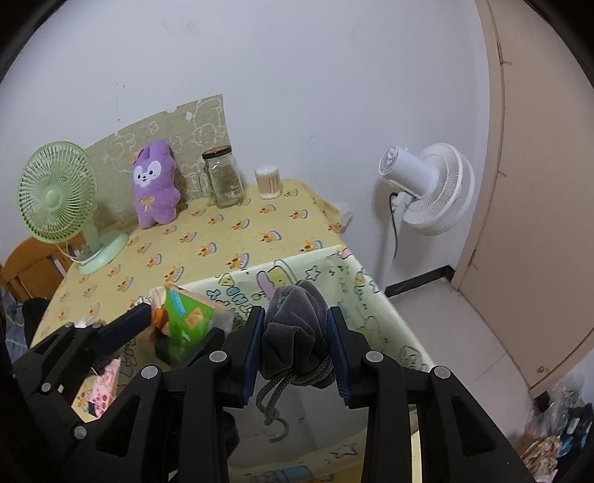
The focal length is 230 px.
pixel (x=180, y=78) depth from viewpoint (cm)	39.8
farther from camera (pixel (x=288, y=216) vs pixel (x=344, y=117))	pixel (x=344, y=117)
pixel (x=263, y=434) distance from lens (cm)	15.0
